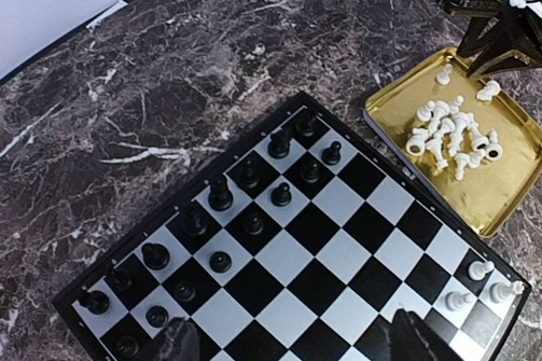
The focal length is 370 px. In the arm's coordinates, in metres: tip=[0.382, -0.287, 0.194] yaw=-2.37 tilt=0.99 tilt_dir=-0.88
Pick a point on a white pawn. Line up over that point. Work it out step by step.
White pawn: at (478, 271)
Spot straight below the gripper: (265, 343)
Offset right in the image ≈ 0.171 m
Offset up in the image ≈ 0.044 m
Image right, in the arm's axes = (cos(yaw), sin(yaw)) = (cos(-2.37), sin(-2.37)) = (-0.717, -0.697)
Image up, in the arm's axes = (-sin(yaw), cos(yaw)) = (0.697, -0.717)
Move = offset right × image right + offset up × image up = 0.171 × (-0.717, -0.697) + 0.044 × (0.697, -0.717) = (-0.092, -0.151) m
New position = tip + move = (0.382, -0.287) + (-0.092, -0.151) = (0.290, -0.438) m
Length of the move = √((-0.092)² + (-0.151)²) = 0.177 m
Already lined up (within 0.02 m)? 0.177 ≥ 0.02, so no
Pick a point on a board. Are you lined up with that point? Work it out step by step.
Board: at (291, 322)
Spot straight below the gripper: (265, 343)
Offset right in the image ≈ 0.018 m
Offset up in the image ≈ 0.016 m
Image right, in the arm's axes = (cos(yaw), sin(yaw)) = (cos(-2.37), sin(-2.37)) = (-0.717, -0.697)
Image up, in the arm's axes = (-sin(yaw), cos(yaw)) = (0.697, -0.717)
Move = offset right × image right + offset up × image up = 0.018 × (-0.717, -0.697) + 0.016 × (0.697, -0.717) = (-0.002, -0.024) m
New position = tip + move = (0.382, -0.287) + (-0.002, -0.024) = (0.380, -0.311) m
Length of the move = √((-0.002)² + (-0.024)²) = 0.024 m
Lined up (within 0.02 m)? 0.024 ≥ 0.02, so no
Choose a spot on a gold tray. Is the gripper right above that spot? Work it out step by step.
Gold tray: at (490, 191)
Spot straight below the gripper: (265, 343)
Offset right in the image ≈ 0.218 m
Offset up in the image ≈ 0.125 m
Image right, in the arm's axes = (cos(yaw), sin(yaw)) = (cos(-2.37), sin(-2.37)) = (-0.717, -0.697)
Image up, in the arm's axes = (-sin(yaw), cos(yaw)) = (0.697, -0.717)
Move = offset right × image right + offset up × image up = 0.218 × (-0.717, -0.697) + 0.125 × (0.697, -0.717) = (-0.069, -0.242) m
New position = tip + move = (0.382, -0.287) + (-0.069, -0.242) = (0.313, -0.529) m
Length of the move = √((-0.069)² + (-0.242)²) = 0.252 m
Lined up (within 0.02 m)? 0.252 ≥ 0.02, so no
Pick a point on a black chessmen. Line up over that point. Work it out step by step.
Black chessmen: at (155, 254)
Spot straight below the gripper: (265, 343)
Offset right in the image ≈ -0.077 m
Offset up in the image ≈ 0.057 m
Image right, in the arm's axes = (cos(yaw), sin(yaw)) = (cos(-2.37), sin(-2.37)) = (-0.717, -0.697)
Image up, in the arm's axes = (-sin(yaw), cos(yaw)) = (0.697, -0.717)
Move = offset right × image right + offset up × image up = -0.077 × (-0.717, -0.697) + 0.057 × (0.697, -0.717) = (0.095, 0.013) m
New position = tip + move = (0.382, -0.287) + (0.095, 0.013) = (0.477, -0.274) m
Length of the move = √(0.095² + 0.013²) = 0.096 m
Already lined up (within 0.02 m)? 0.096 ≥ 0.02, so no
